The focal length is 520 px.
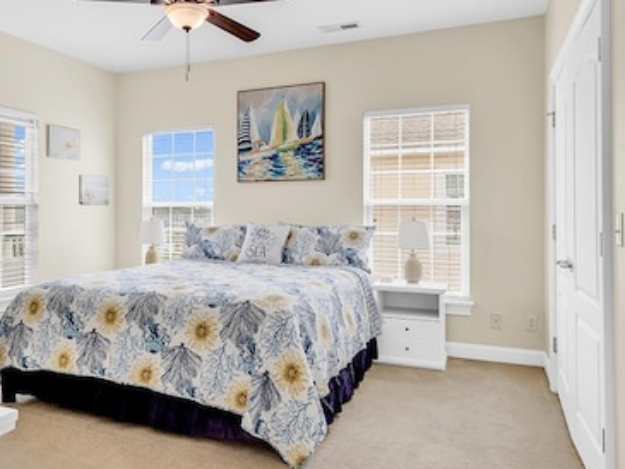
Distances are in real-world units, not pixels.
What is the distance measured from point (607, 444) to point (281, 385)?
1.32 metres

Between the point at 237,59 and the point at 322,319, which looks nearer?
the point at 322,319

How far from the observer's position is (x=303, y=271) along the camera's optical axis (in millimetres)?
3864

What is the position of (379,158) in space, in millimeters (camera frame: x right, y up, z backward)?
(574, 680, -4664)

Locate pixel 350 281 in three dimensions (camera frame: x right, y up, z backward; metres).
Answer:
(0.25, -0.33, -3.75)

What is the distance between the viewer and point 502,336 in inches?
172

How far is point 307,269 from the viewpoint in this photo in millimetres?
3966

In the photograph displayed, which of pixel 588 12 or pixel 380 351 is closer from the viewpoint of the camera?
pixel 588 12

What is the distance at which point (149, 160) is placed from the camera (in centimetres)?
549

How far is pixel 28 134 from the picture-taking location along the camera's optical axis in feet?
14.7

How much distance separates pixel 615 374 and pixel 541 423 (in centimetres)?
121

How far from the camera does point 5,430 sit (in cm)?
84

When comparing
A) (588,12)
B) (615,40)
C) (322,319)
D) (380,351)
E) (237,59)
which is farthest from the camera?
(237,59)

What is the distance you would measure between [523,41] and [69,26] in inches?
144

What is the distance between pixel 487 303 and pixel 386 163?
4.71ft

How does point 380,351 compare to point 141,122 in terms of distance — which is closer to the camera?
point 380,351

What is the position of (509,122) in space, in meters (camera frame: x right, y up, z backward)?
(1.55, 0.90, -4.28)

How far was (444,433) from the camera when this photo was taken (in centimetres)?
294

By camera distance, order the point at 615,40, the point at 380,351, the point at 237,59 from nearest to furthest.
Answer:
the point at 615,40
the point at 380,351
the point at 237,59

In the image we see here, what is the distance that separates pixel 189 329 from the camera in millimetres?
2725

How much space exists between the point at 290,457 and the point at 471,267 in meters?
2.55

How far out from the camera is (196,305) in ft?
9.05

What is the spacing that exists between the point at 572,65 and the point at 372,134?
2069mm
